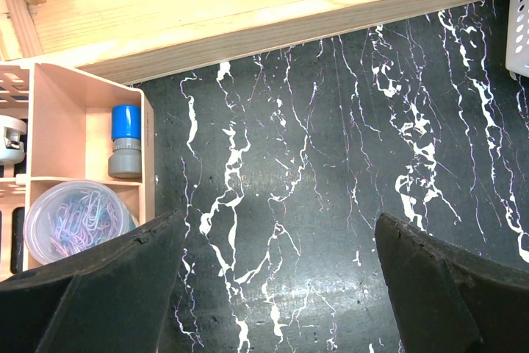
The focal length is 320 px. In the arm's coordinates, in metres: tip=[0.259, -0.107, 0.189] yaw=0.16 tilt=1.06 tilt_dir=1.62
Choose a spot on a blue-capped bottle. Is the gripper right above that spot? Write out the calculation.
Blue-capped bottle: at (124, 161)
Spot straight below the gripper: (246, 227)
Offset right in the image ≈ -0.110 m
Offset up in the image ≈ 0.054 m
Image right, in the arm's axes = (cos(yaw), sin(yaw)) = (cos(0.16), sin(0.16)) = (0.987, 0.159)
Image up, in the arm's axes = (-sin(yaw), cos(yaw)) = (-0.159, 0.987)
Move = offset right × image right + offset up × image up = -0.110 × (0.987, 0.159) + 0.054 × (-0.159, 0.987) = (-0.117, 0.036) m
Goal = tip + move = (0.259, -0.107) + (-0.117, 0.036) = (0.142, -0.071) m
Distance to move = √((-0.117)² + 0.036²) = 0.122 m
Lined up (within 0.02 m)? 0.122 ≥ 0.02, so no
